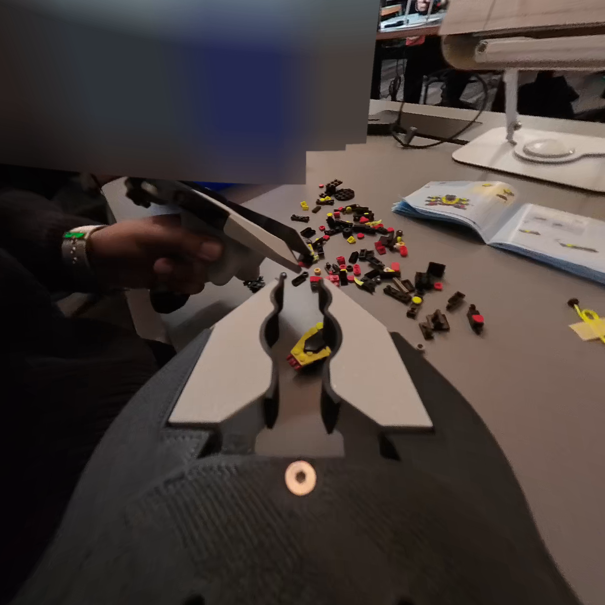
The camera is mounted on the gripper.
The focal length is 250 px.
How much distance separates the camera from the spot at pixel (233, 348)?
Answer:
roughly 8.5 cm
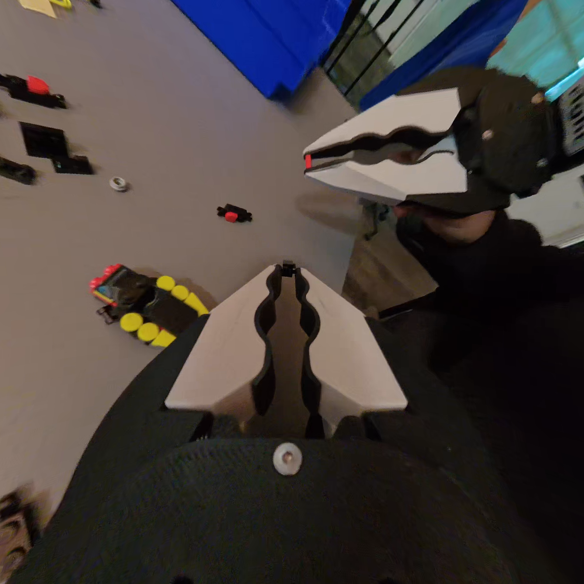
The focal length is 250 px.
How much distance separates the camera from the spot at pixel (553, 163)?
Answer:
roughly 15.9 cm
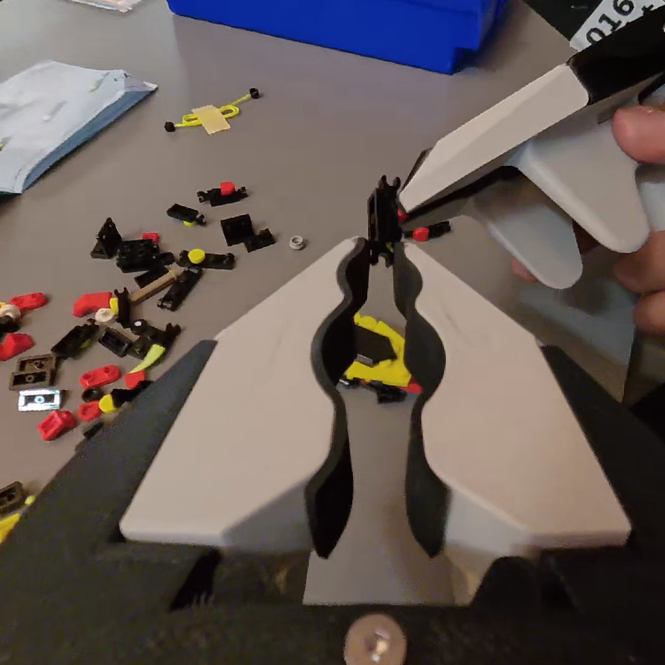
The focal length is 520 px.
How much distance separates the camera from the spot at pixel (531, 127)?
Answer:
roughly 14.0 cm
